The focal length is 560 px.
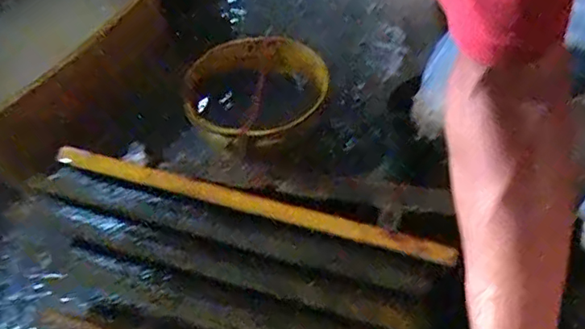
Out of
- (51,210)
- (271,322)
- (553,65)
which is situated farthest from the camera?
(51,210)

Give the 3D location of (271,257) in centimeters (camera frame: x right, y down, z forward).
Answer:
(-2.3, 10.6, 63.8)

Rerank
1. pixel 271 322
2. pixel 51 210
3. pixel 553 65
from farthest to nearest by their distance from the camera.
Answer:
pixel 51 210, pixel 271 322, pixel 553 65

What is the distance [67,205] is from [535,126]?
0.537 metres

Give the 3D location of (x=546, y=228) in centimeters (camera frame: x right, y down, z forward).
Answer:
(16.8, 4.2, 37.2)

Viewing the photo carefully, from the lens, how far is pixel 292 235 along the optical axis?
65.1 centimetres

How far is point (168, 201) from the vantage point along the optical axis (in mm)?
675

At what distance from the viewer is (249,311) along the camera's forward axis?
60.6 cm

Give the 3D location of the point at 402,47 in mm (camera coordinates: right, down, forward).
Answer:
(282, -298, 1441)

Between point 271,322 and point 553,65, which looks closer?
point 553,65

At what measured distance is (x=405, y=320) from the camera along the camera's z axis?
1.972 ft

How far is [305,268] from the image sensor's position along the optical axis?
0.637 meters

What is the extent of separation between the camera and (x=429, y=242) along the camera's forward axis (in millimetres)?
637

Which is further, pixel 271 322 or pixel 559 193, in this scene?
pixel 271 322

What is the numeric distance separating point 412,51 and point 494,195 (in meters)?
1.152

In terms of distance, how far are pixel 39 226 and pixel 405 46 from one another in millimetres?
1052

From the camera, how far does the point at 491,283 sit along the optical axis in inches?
14.33

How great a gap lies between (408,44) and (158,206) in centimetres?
98.1

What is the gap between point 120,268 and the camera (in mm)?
638

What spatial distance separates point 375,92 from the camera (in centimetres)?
137.6

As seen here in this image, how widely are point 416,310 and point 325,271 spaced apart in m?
0.107

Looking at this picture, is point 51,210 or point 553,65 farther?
point 51,210

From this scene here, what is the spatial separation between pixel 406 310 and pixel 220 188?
0.260m
